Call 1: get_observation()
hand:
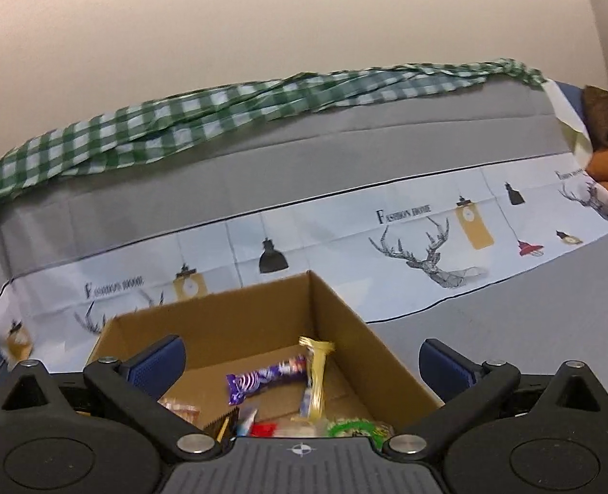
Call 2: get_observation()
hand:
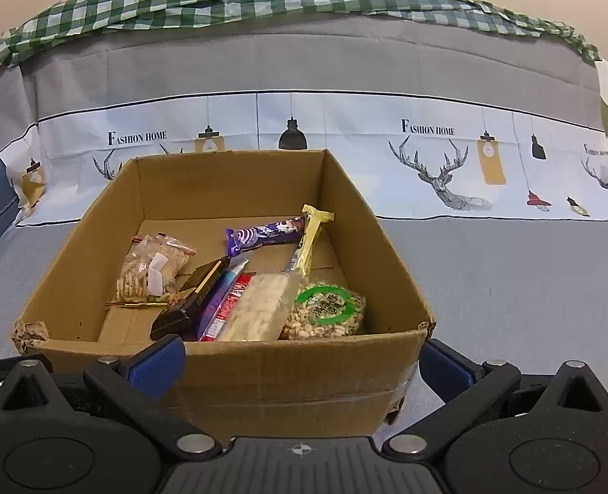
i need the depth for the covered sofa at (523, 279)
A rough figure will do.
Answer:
approx. 0.47 m
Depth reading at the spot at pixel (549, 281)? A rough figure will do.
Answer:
approx. 0.47 m
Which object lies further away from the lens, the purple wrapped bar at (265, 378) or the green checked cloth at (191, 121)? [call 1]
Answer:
the green checked cloth
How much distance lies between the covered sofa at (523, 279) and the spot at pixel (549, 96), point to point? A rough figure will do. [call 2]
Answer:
approx. 0.65 m
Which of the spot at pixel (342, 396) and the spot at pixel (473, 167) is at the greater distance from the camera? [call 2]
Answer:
the spot at pixel (473, 167)
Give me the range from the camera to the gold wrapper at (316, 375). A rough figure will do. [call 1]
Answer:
approx. 0.37 m
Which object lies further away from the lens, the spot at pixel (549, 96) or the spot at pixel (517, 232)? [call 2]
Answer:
the spot at pixel (549, 96)
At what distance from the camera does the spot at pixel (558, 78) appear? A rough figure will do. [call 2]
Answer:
approx. 0.75 m
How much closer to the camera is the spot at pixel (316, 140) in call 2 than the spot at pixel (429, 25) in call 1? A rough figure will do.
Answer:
0.19 m
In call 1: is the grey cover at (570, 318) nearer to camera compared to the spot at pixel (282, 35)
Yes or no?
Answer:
yes
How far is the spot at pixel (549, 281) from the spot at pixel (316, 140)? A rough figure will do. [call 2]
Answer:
approx. 0.51 m
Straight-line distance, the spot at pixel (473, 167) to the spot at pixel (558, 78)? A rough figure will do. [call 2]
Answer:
approx. 0.46 m
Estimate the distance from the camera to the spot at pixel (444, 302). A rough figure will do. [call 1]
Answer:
approx. 0.59 m
